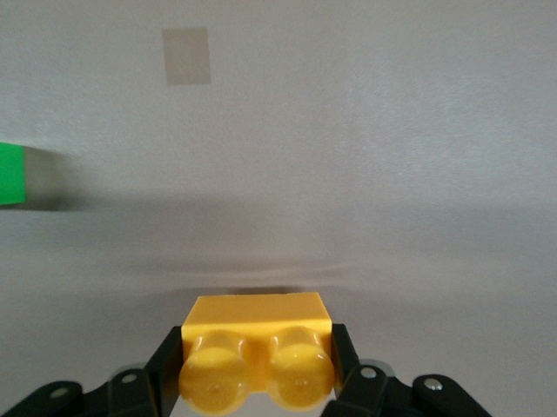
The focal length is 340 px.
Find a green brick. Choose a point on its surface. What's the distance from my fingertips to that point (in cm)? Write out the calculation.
Where the fingertips would meet: at (260, 339), depth ≈ 16.4 cm
Green brick: at (11, 173), depth ≈ 17.2 cm
Ahead = object depth - fingertip depth = 17.2 - 16.4 = 0.8 cm
Right of the fingertips ≈ -12.8 cm
Down from the fingertips ≈ -8.2 cm
Distance = √(ahead² + right² + down²) = √(0.8² + (-12.8)² + (-8.2)²) = 15.2 cm
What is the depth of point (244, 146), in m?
0.19
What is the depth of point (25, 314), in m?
0.19
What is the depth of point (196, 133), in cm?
18.6
